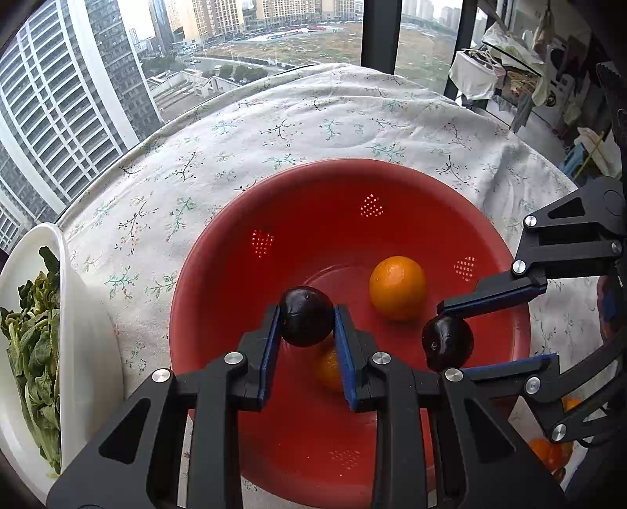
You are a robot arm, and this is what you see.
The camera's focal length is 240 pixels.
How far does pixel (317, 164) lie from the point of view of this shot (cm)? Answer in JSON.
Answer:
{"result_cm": 16.5}
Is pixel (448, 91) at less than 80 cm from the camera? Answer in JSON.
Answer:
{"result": false}
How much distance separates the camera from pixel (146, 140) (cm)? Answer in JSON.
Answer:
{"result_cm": 29.9}
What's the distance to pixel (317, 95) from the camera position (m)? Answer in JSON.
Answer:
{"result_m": 0.347}
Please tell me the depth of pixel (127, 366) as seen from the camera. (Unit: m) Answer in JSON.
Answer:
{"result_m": 0.152}
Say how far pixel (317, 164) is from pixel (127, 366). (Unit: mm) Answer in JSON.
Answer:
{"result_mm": 231}
